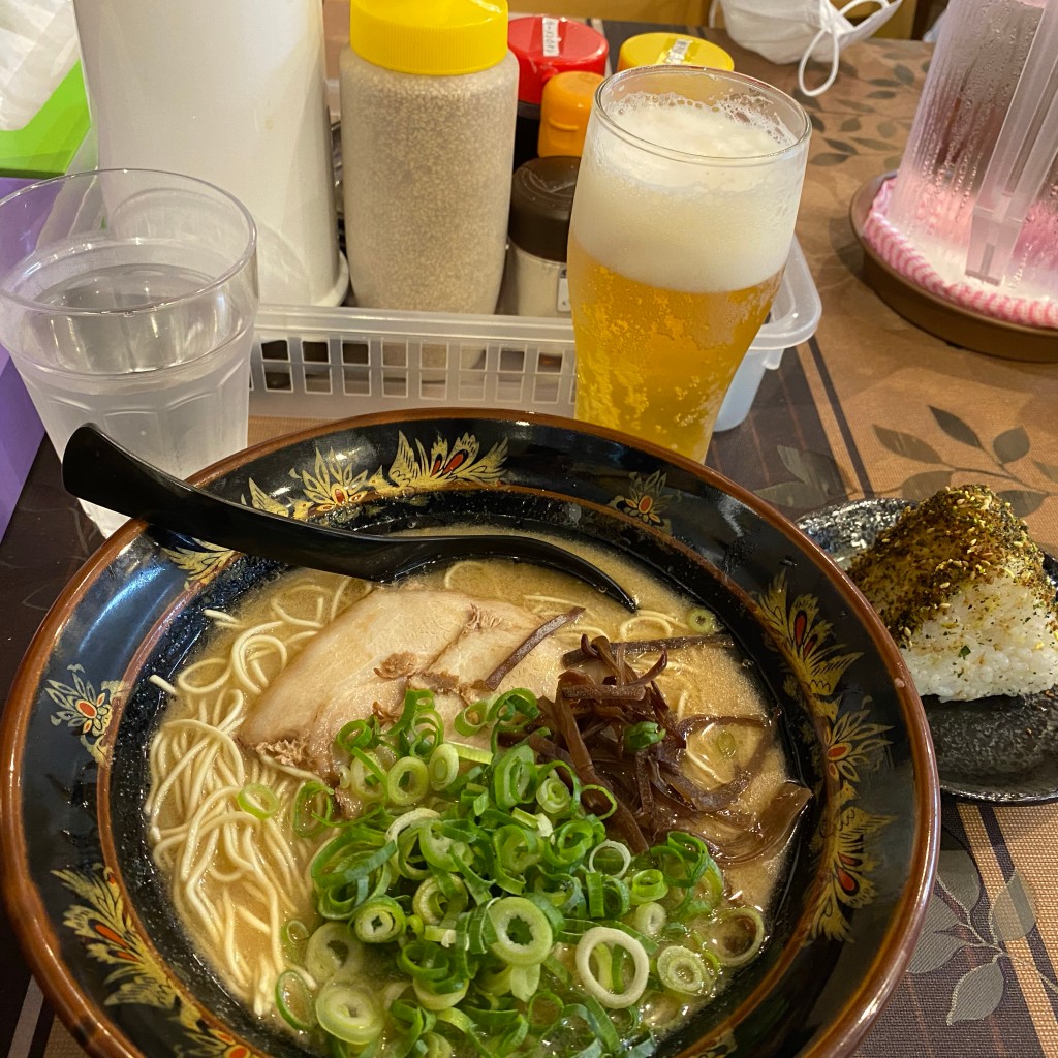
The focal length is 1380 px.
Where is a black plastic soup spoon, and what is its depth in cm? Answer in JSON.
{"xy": [287, 534], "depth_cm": 40.5}
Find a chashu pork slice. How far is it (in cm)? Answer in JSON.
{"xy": [392, 664], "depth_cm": 40.5}
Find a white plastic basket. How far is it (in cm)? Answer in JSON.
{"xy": [466, 356], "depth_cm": 51.6}
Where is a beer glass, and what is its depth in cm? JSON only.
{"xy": [679, 244], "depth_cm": 42.3}
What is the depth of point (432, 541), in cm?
42.7
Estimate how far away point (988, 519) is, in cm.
43.6
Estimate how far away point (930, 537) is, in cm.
43.6
